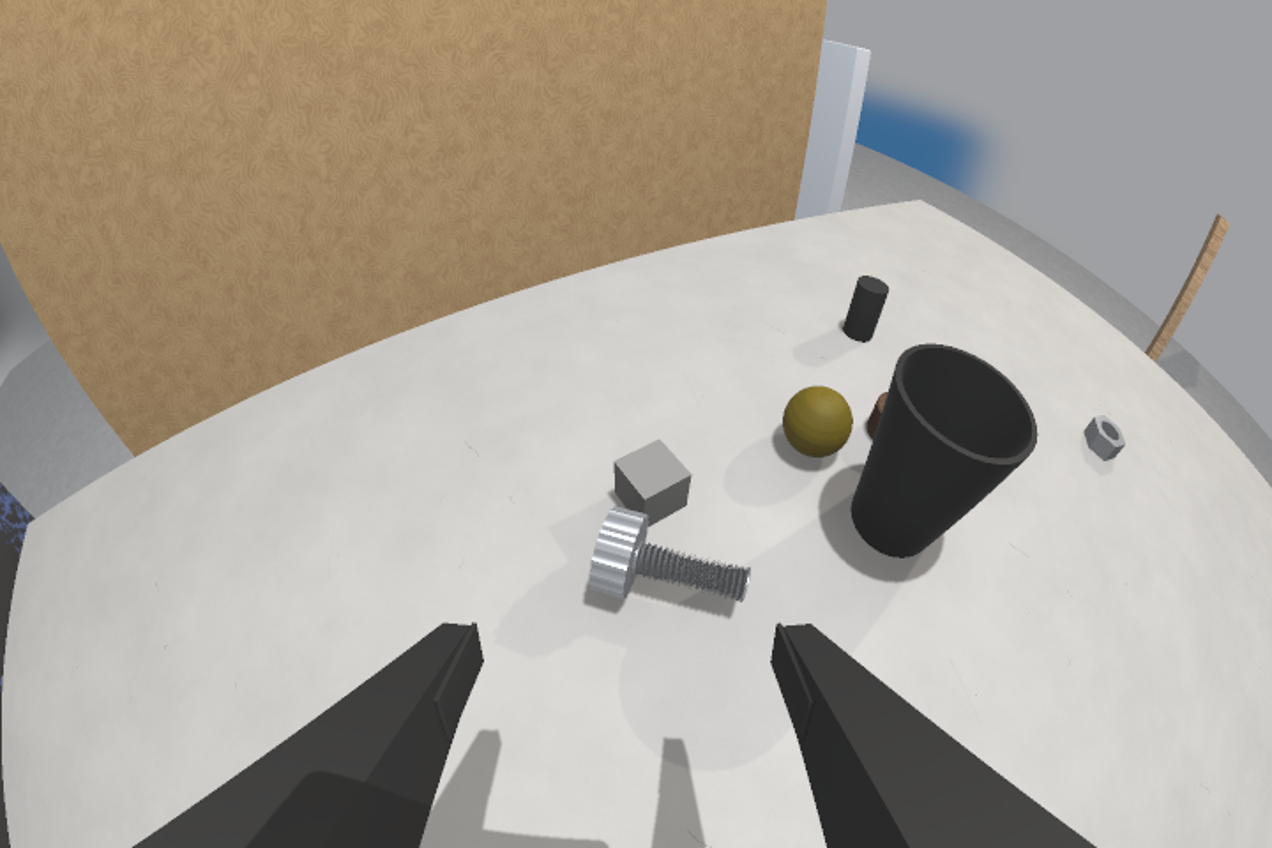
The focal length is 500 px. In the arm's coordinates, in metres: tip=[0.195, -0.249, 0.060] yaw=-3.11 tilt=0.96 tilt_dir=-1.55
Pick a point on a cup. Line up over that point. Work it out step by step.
Cup: pixel (928, 467)
Where the gripper would land, going straight down: (627, 725)
Gap right in the image ≈ 0.117 m
Gap up in the image ≈ 0.074 m
Image right, in the arm's axes = (cos(yaw), sin(yaw)) = (cos(-3.11), sin(-3.11)) = (-1.000, -0.032)
Image up, in the arm's axes = (-sin(yaw), cos(yaw)) = (0.032, -1.000)
Move = gap right × image right + gap up × image up = 0.117 × (-1.000, -0.032) + 0.074 × (0.032, -1.000) = (-0.115, -0.078) m
Target = tip + move = (0.195, -0.249) + (-0.115, -0.078) = (0.080, -0.327) m
Distance to move = √((-0.115)² + (-0.078)²) = 0.139 m
Lined up before the move (within 0.02 m)? 0.139 ≥ 0.02, so no
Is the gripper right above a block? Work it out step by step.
Block: pixel (652, 481)
Where the gripper would land, going straight down: (627, 725)
Gap right in the image ≈ 0.010 m
Gap up in the image ≈ 0.105 m
Image right, in the arm's axes = (cos(yaw), sin(yaw)) = (cos(-3.11), sin(-3.11)) = (-1.000, -0.032)
Image up, in the arm's axes = (-sin(yaw), cos(yaw)) = (0.032, -1.000)
Move = gap right × image right + gap up × image up = 0.010 × (-1.000, -0.032) + 0.105 × (0.032, -1.000) = (-0.007, -0.105) m
Target = tip + move = (0.195, -0.249) + (-0.007, -0.105) = (0.188, -0.354) m
Distance to move = √((-0.007)² + (-0.105)²) = 0.105 m
Lined up (within 0.02 m)? 0.105 ≥ 0.02, so no
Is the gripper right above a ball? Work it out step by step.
Ball: pixel (817, 421)
Where the gripper would land, going straight down: (627, 725)
Gap right in the image ≈ 0.096 m
Gap up in the image ≈ 0.137 m
Image right, in the arm's axes = (cos(yaw), sin(yaw)) = (cos(-3.11), sin(-3.11)) = (-1.000, -0.032)
Image up, in the arm's axes = (-sin(yaw), cos(yaw)) = (0.032, -1.000)
Move = gap right × image right + gap up × image up = 0.096 × (-1.000, -0.032) + 0.137 × (0.032, -1.000) = (-0.092, -0.140) m
Target = tip + move = (0.195, -0.249) + (-0.092, -0.140) = (0.103, -0.389) m
Distance to move = √((-0.092)² + (-0.140)²) = 0.168 m
Lined up (within 0.02 m)? 0.168 ≥ 0.02, so no
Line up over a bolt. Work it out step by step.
Bolt: pixel (652, 560)
Where the gripper would land, going straight down: (627, 725)
Gap right in the image ≈ 0.010 m
Gap up in the image ≈ 0.065 m
Image right, in the arm's axes = (cos(yaw), sin(yaw)) = (cos(-3.11), sin(-3.11)) = (-1.000, -0.032)
Image up, in the arm's axes = (-sin(yaw), cos(yaw)) = (0.032, -1.000)
Move = gap right × image right + gap up × image up = 0.010 × (-1.000, -0.032) + 0.065 × (0.032, -1.000) = (-0.008, -0.065) m
Target = tip + move = (0.195, -0.249) + (-0.008, -0.065) = (0.187, -0.314) m
Distance to move = √((-0.008)² + (-0.065)²) = 0.065 m
Lined up before the move (within 0.02 m)? 0.065 ≥ 0.02, so no
